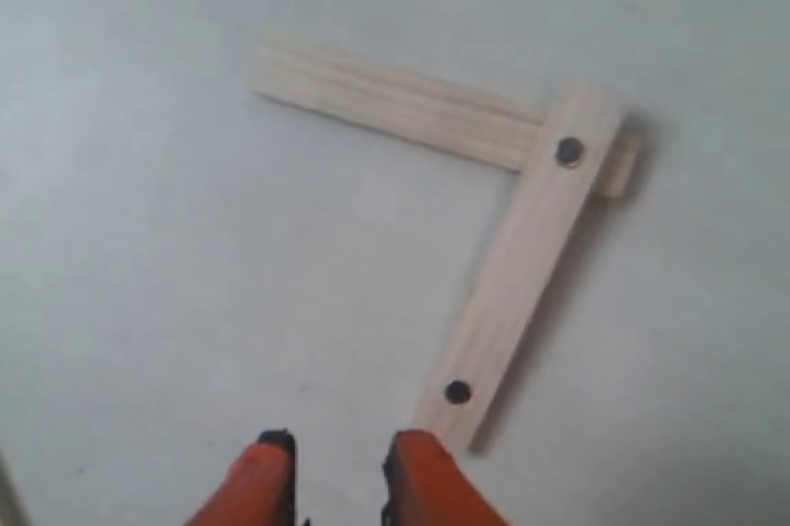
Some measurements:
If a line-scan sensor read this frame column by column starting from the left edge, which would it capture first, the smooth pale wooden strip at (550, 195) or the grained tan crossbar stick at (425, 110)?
The grained tan crossbar stick
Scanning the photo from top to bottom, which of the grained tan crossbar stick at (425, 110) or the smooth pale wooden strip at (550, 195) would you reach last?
The smooth pale wooden strip
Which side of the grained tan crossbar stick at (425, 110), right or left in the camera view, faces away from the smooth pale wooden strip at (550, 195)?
Left
